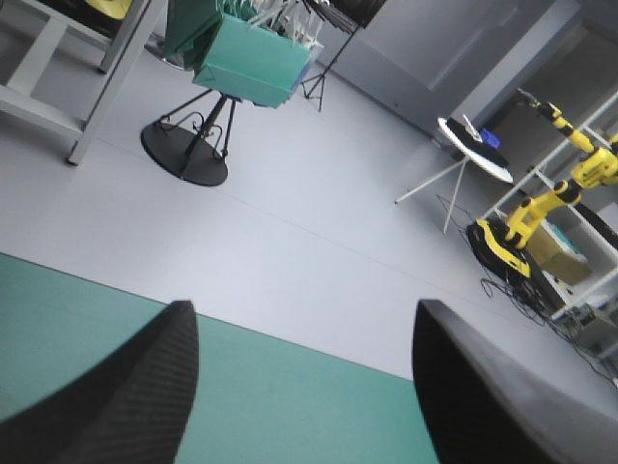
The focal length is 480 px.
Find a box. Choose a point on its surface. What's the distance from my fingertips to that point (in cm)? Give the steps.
Where the fingertips would meet: pixel (311, 333), depth ≈ 12.0 cm
Box: pixel (556, 256), depth ≈ 419.0 cm
Forward = object depth − fingertip depth = 419.0 − 12.0 = 407.0 cm
Right of the fingertips ≈ 218.3 cm
Down from the fingertips ≈ 38.8 cm
Total distance = √(forward² + right² + down²) = √(407.0² + 218.3² + 38.8²) = 463.5 cm
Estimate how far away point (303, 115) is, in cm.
439.2
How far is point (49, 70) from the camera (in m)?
2.439
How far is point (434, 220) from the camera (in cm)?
418.5
